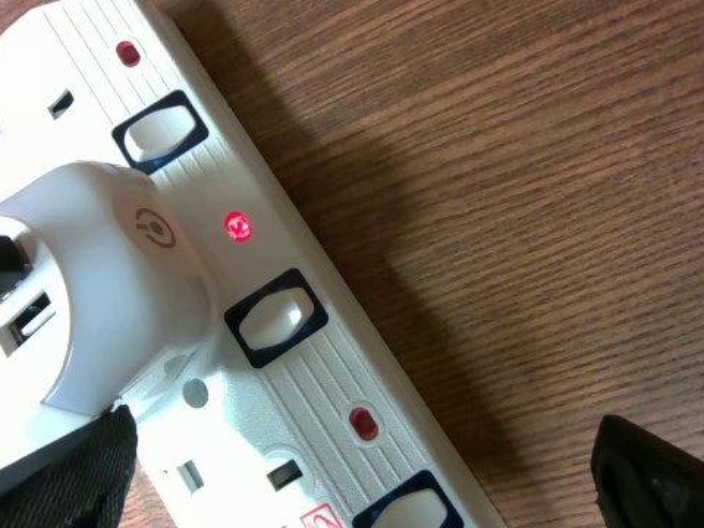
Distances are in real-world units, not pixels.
| measured distance the point at x=665, y=182 to the point at x=631, y=398 | 50 mm |
| the point at x=643, y=449 depth from viewpoint | 77 mm |
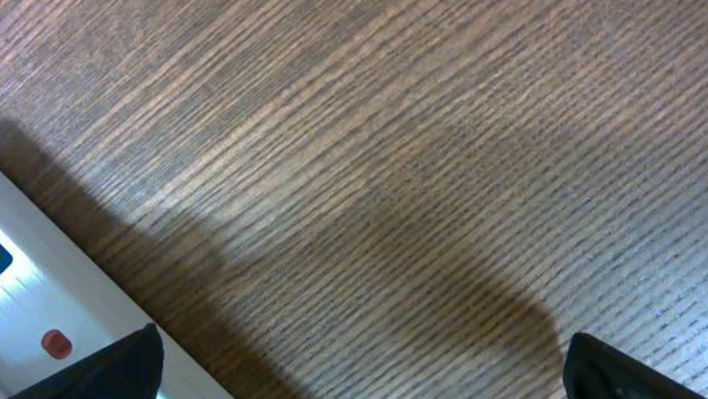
| measured distance the point at x=79, y=105 to the point at x=194, y=227 | 50 mm |
| the point at x=693, y=319 depth from viewpoint | 96 mm |
